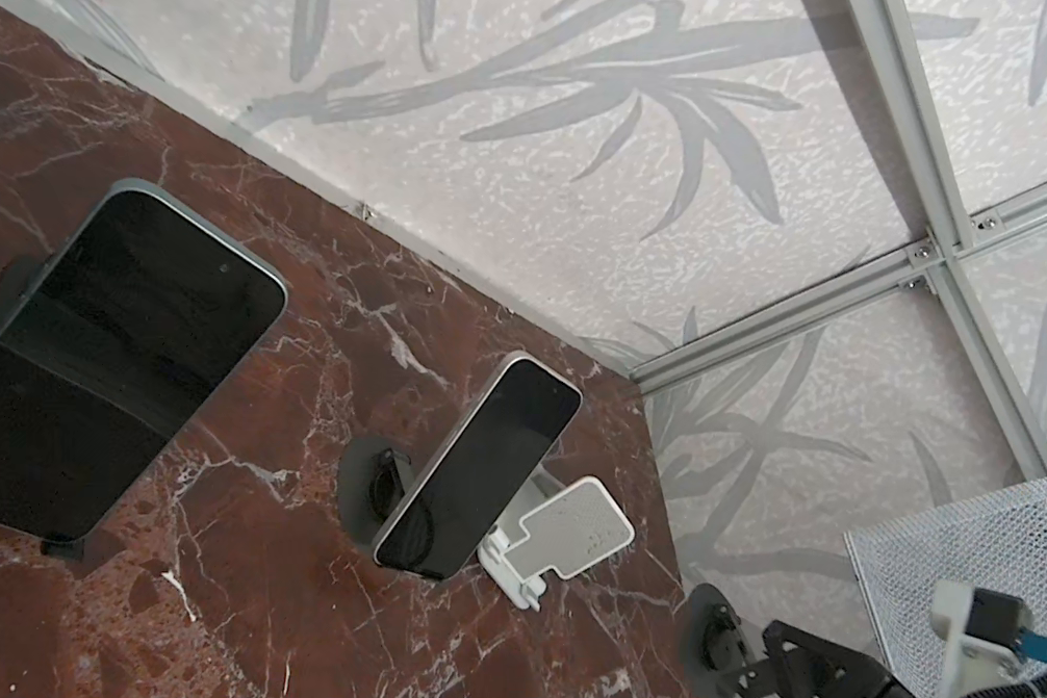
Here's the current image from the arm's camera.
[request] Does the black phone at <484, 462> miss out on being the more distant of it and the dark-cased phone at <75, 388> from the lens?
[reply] No.
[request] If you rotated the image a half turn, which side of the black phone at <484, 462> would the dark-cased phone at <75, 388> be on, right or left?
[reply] Right.
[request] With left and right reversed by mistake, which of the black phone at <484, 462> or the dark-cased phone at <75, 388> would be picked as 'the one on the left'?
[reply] The black phone.
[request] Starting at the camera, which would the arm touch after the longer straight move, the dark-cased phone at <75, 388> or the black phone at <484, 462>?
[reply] The black phone.
